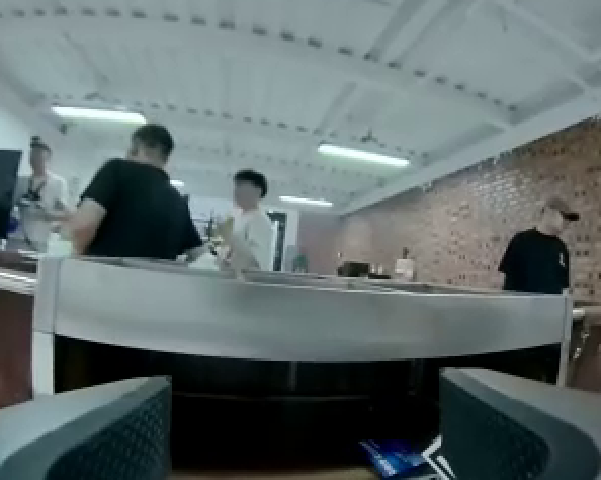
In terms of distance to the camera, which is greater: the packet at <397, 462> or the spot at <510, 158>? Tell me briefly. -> Probably the spot at <510, 158>.
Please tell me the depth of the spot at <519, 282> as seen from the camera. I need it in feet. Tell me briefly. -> It's roughly 5.9ft from the lens.
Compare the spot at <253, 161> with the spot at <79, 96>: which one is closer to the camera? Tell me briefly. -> The spot at <79, 96> is closer to the camera.
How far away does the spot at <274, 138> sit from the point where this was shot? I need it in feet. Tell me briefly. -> Its depth is about 13.9ft.
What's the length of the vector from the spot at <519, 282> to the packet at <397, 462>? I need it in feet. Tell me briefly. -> approx 6.2ft
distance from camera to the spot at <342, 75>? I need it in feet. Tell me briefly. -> Roughly 8.3ft.
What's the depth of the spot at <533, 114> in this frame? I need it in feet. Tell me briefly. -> The depth is 8.7ft.
